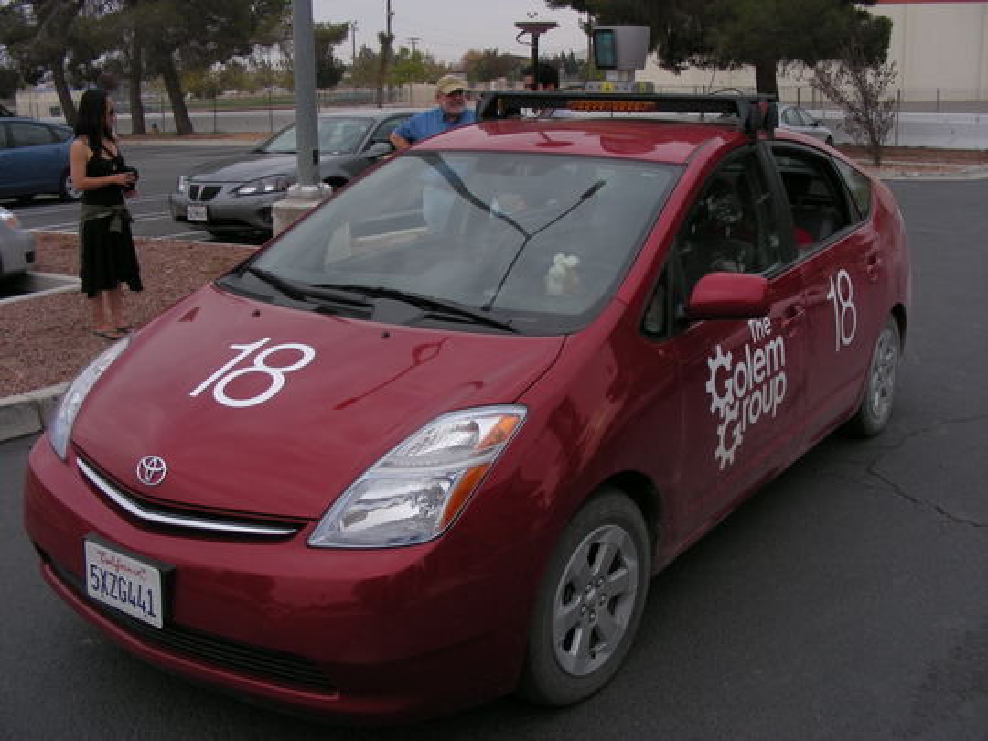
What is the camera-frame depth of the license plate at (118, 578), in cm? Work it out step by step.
Edge pixels: (85, 541), (161, 628)
Real size across the line of sight ≈ 28.6 cm
Size in pixels = √((161 − 85)² + (628 − 541)²) = 116 px
Focal length ≈ 1080 px
Distance = focal length × real size ÷ size in pixels = 1080 × 28.6 ÷ 116 = 266.3 cm
